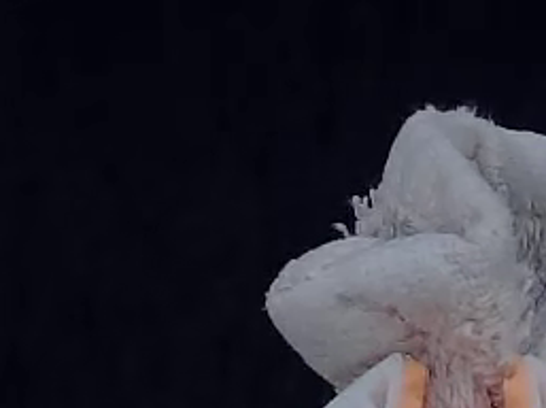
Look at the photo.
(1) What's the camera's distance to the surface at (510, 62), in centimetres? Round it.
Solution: About 28 centimetres.
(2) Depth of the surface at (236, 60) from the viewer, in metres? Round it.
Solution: About 0.28 metres.
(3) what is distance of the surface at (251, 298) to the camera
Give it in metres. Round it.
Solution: About 0.25 metres.
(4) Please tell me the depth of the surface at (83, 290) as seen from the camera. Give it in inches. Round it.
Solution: About 10 inches.
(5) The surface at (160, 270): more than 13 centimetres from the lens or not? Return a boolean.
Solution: True
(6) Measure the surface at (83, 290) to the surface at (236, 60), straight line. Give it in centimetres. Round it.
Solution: About 7 centimetres.
